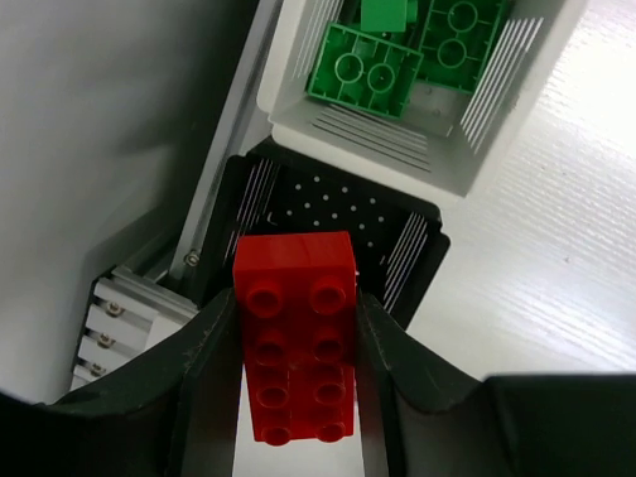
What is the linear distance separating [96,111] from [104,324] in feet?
0.493

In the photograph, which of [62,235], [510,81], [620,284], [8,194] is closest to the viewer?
[510,81]

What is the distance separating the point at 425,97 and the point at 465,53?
3.4cm

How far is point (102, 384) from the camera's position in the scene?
82 millimetres

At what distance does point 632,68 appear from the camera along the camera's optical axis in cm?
23.6

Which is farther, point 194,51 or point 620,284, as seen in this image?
point 194,51

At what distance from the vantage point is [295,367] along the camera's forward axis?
142mm

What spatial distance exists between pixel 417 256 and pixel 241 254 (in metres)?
0.076

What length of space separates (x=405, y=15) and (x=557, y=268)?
16.7 centimetres

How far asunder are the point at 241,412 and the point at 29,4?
276 mm

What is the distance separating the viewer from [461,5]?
221mm

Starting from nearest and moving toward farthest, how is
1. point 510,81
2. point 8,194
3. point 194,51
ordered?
point 510,81, point 8,194, point 194,51

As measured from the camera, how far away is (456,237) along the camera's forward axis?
0.284 metres

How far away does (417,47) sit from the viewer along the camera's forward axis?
0.228 metres

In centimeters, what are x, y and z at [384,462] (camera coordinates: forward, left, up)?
(9.5, -1.3, -4.3)

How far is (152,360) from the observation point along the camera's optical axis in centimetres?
9.3

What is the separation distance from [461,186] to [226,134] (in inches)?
7.19

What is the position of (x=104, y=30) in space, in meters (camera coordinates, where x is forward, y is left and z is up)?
(0.264, 0.115, 0.111)

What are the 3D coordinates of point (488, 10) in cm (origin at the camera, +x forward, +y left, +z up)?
(22.0, -7.7, 10.2)

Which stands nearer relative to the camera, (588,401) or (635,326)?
(588,401)

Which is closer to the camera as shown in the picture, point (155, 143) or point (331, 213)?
point (331, 213)

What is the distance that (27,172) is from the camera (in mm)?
254

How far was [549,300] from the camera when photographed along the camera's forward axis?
0.947 ft
